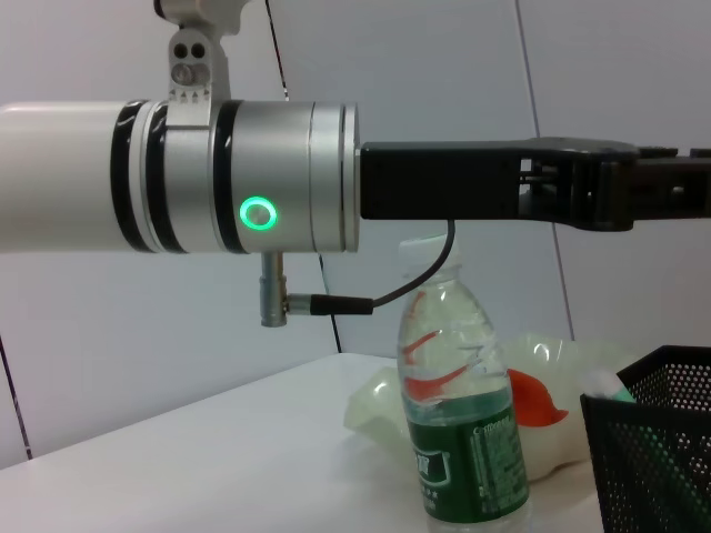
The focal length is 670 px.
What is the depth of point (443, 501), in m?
0.36
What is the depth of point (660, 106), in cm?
50.7
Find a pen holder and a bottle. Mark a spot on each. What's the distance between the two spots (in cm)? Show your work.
Pen holder: at (650, 444), depth ≈ 25.2 cm
Bottle: at (458, 399), depth ≈ 34.7 cm
Difference in the image plane ≈ 5.8 cm
Depth difference = 34.7 − 25.2 = 9.5 cm
Distance = √(difference in the image plane² + depth difference²) = √(5.8² + 9.5²) = 11.1 cm
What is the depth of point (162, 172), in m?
0.25
